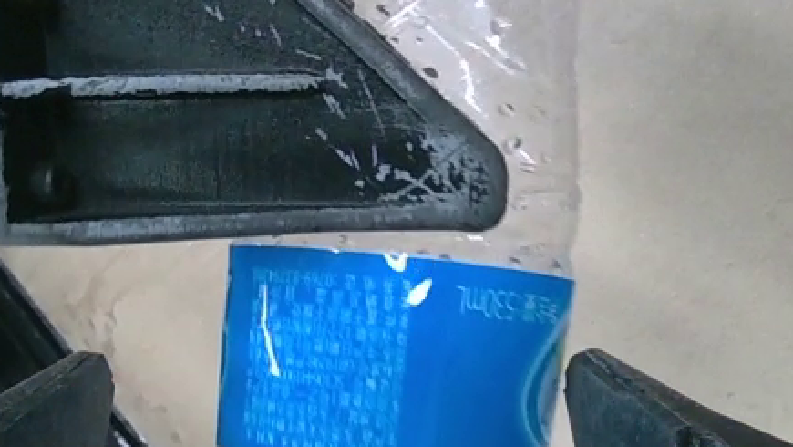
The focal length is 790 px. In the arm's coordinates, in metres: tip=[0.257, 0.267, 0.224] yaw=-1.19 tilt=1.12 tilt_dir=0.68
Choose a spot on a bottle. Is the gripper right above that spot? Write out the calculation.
Bottle: at (391, 329)
Where the gripper would land: (336, 364)
Error right in the picture: about 0.021 m
Error up in the picture: about 0.004 m
Picture right, in the arm's axes = (cos(yaw), sin(yaw)) = (cos(-1.19), sin(-1.19)) = (0.372, -0.928)
Picture up, in the arm's axes = (-sin(yaw), cos(yaw)) = (0.928, 0.372)
Move = error right * picture right + error up * picture up = 0.021 * (0.372, -0.928) + 0.004 * (0.928, 0.372) = (0.012, -0.018) m
Target = tip + move = (0.257, 0.267) + (0.012, -0.018) = (0.269, 0.249) m
Length of the move = sqrt(0.012^2 + (-0.018)^2) = 0.022 m
Lined up (within 0.02 m)? 0.022 >= 0.02, so no
